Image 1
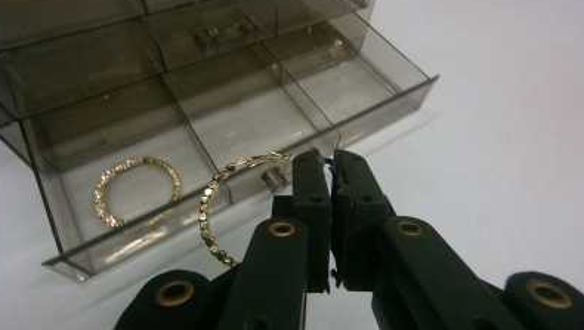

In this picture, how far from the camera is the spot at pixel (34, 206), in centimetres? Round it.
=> 17 cm or so.
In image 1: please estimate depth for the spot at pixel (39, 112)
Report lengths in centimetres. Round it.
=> It's 15 cm away.
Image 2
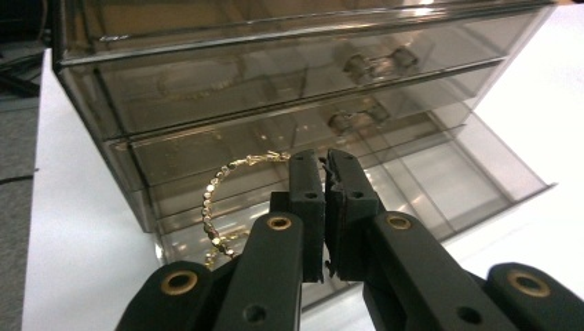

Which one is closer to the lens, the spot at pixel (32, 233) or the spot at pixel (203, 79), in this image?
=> The spot at pixel (203, 79) is closer to the camera.
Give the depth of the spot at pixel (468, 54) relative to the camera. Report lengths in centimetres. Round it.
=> Somewhere near 17 cm.
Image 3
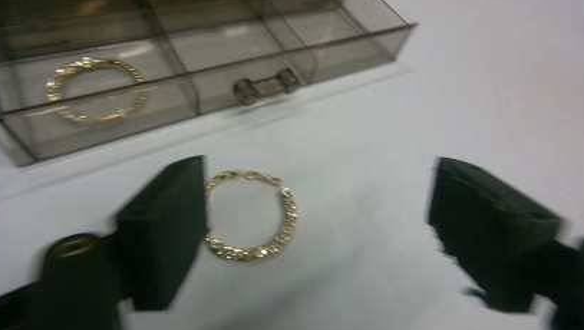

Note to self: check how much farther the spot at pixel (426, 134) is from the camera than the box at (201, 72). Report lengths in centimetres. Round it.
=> My estimate is 5 cm.
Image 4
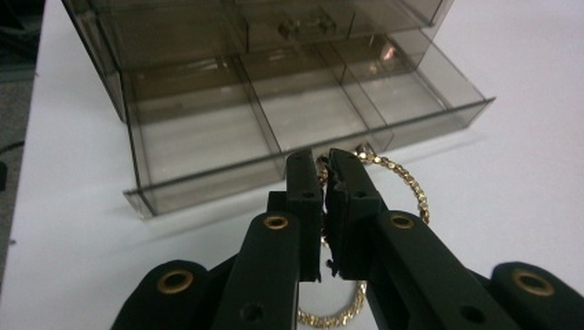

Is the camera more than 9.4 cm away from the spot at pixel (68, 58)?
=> yes
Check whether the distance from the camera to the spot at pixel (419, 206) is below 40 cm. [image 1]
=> yes
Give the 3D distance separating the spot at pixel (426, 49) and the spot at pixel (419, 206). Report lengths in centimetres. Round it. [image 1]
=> It's about 15 cm.
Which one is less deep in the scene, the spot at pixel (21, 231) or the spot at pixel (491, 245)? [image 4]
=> Looks like the spot at pixel (21, 231).
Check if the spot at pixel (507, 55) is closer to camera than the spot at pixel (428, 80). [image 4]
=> no
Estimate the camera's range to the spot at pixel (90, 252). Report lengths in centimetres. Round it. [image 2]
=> It's about 15 cm away.
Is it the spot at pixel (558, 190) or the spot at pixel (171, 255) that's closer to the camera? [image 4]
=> The spot at pixel (171, 255) is closest.
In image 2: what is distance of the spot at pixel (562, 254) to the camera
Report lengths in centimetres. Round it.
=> 19 cm from the camera.
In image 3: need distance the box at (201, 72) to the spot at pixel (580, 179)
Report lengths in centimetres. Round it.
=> ~24 cm
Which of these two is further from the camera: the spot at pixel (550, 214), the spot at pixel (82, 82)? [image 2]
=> The spot at pixel (550, 214) sits farther back.
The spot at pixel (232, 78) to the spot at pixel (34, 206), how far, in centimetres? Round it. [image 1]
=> Straight line: 14 cm.
